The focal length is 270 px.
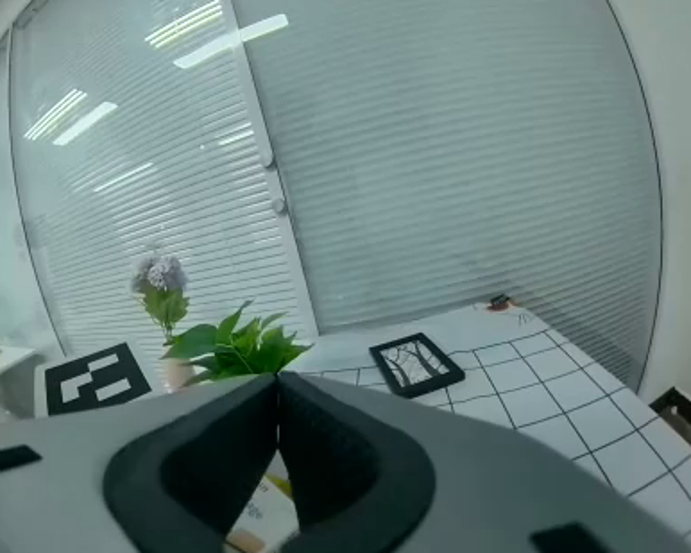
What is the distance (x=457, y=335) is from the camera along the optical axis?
542 millimetres

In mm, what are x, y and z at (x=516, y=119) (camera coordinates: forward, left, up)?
(542, -415, 343)

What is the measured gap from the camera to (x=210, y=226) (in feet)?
2.00

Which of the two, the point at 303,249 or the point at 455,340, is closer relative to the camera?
the point at 455,340

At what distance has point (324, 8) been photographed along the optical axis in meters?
0.46

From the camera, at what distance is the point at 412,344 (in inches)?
20.93

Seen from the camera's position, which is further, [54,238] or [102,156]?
[54,238]

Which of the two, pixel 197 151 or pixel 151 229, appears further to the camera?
pixel 151 229

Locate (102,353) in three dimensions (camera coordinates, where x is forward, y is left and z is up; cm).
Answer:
(11.6, 13.6, -5.1)

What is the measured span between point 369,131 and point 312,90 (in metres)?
0.16

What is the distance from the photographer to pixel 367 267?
0.64m

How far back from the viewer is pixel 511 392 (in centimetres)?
36.5

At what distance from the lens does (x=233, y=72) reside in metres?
0.50

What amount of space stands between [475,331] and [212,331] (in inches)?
18.83

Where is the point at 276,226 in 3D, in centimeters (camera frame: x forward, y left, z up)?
(60.8, 15.9, 11.6)

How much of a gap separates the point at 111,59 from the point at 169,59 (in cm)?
24.4

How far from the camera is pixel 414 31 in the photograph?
485mm

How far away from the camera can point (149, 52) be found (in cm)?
46.7

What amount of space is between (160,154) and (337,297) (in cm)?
60.0

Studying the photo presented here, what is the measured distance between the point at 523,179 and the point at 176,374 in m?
0.84

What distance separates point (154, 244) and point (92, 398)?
68.5 centimetres
